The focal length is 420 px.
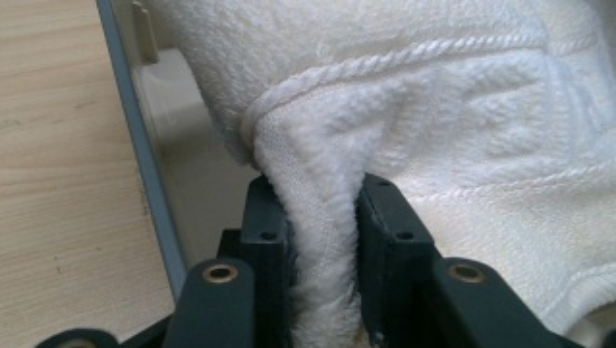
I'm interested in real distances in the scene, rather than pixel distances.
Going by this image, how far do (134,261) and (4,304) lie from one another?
54mm

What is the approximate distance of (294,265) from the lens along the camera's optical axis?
9.1 centimetres

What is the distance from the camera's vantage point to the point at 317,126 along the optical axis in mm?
90

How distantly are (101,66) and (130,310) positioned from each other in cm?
15.5

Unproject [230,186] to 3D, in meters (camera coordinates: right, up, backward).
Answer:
(-0.040, -0.006, -0.213)

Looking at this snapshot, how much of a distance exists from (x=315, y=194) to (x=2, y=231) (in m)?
0.17

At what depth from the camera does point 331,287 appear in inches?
3.57

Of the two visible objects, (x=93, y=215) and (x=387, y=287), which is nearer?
(x=387, y=287)

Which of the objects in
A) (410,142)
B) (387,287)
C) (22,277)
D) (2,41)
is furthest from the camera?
(2,41)

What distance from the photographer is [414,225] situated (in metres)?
0.08

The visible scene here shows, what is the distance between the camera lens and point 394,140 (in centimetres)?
10.3

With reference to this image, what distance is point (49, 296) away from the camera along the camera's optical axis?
0.17m

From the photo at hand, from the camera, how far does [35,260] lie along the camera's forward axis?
0.18 m

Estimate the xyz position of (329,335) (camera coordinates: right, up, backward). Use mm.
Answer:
(4, -35, -91)

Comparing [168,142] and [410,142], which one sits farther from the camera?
[168,142]

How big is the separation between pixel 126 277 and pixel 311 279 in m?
0.12

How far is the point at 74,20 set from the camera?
269mm

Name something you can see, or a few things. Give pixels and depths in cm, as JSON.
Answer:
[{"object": "white towel", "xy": [406, 126], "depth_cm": 10.2}]
